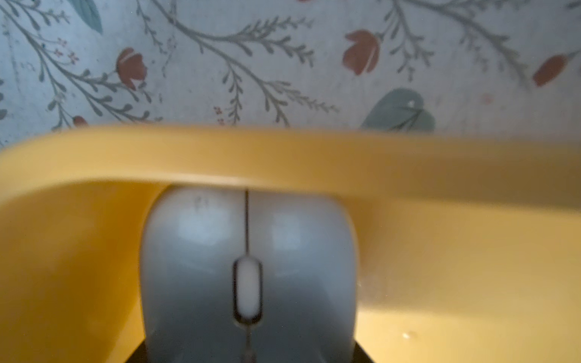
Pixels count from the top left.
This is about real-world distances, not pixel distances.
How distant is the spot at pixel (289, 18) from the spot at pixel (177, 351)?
95 mm
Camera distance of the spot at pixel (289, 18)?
84 mm
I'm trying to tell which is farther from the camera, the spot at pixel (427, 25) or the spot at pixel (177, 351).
the spot at pixel (427, 25)
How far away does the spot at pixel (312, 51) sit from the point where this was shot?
86 mm
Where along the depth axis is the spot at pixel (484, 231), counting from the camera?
98 mm
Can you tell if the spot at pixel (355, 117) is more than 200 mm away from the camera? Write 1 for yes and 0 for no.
0
